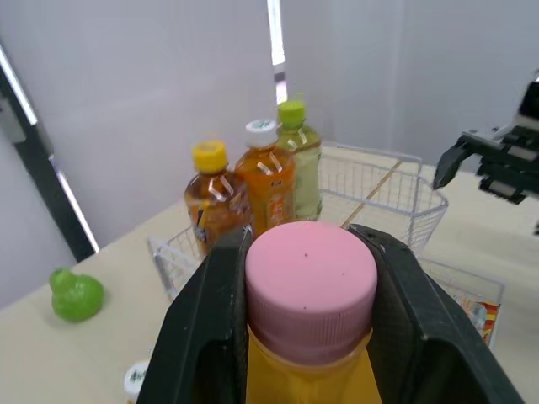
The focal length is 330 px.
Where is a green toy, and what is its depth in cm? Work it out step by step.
Position in the image: (77, 294)
Edge pixels: (65, 319), (81, 274)
Size in pixels = sqrt((81 - 65)^2 + (319 - 274)^2) = 48 px
Actual size: about 7.0 cm
Distance from the camera = focal length * actual size / size in pixels = 330 * 7.0 / 48 = 48.1 cm
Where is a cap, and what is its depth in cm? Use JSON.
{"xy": [312, 271], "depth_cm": 7.4}
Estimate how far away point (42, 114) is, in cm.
63.0
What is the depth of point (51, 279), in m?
0.50
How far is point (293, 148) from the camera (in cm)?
37.0
